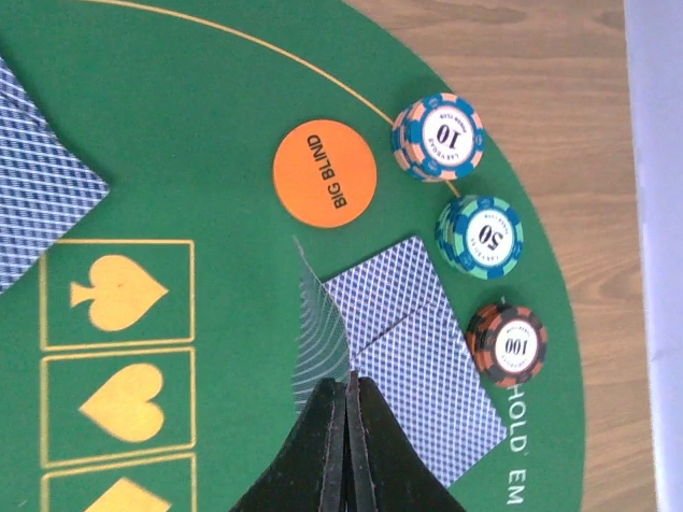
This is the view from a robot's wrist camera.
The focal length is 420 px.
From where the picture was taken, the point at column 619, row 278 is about 25.5 centimeters away.
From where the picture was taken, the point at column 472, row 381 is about 21.5 centimeters away.
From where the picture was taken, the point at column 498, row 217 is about 20.5 centimeters away.
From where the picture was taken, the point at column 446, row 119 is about 19.6 centimeters away.
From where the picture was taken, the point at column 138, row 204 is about 17.1 centimeters away.
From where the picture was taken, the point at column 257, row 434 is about 18.7 centimeters away.
